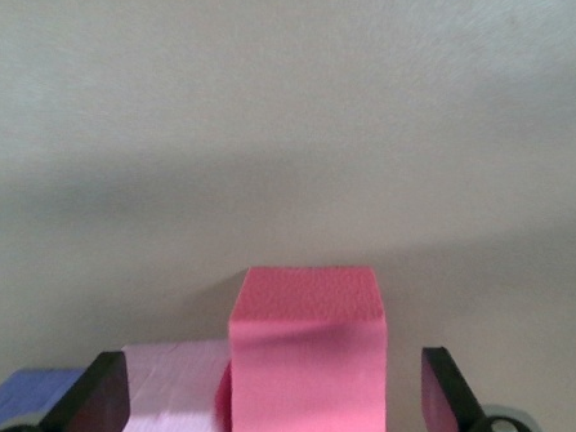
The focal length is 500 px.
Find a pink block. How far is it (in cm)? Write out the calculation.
Pixel: (308, 326)
Endpoints: (232, 364), (385, 364)
Size in pixels = 385 - 232 = 153 px
True size ≈ 5.6 cm
Distance from the camera = focal length · true size / size in pixels = 500 · 5.6 / 153 = 18.3 cm
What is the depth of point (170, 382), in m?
0.211
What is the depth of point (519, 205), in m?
0.233
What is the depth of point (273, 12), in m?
0.223
